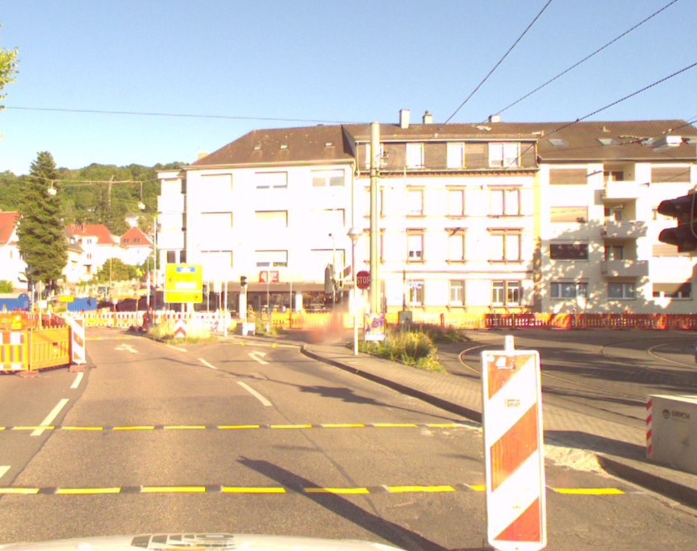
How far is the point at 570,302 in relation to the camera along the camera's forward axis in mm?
51315

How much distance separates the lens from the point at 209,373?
559 inches

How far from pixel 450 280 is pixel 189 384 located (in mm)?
39080

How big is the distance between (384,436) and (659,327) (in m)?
41.5

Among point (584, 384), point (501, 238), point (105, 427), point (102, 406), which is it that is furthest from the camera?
point (501, 238)

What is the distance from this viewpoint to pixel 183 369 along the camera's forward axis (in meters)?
14.9

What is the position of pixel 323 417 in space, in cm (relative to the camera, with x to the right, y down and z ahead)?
(-40, 191, 874)

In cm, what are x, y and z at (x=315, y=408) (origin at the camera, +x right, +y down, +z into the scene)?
(-55, 194, 941)

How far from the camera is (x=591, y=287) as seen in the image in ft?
170

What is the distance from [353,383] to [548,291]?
133 ft

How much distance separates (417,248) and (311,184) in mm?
9068

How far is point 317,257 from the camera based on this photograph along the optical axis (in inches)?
1903

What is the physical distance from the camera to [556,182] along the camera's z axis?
51759 mm

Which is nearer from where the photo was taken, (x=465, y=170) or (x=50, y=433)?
(x=50, y=433)

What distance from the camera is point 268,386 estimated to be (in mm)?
11857

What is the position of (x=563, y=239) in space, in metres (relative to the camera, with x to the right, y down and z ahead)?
(14.51, -2.46, 51.53)

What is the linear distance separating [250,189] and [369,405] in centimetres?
3988

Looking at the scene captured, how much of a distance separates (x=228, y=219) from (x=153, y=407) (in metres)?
40.2

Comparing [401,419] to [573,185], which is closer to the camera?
[401,419]

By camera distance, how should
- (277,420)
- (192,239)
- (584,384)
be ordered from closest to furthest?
(277,420)
(584,384)
(192,239)

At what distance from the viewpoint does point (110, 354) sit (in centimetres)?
1940

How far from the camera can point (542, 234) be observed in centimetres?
5119
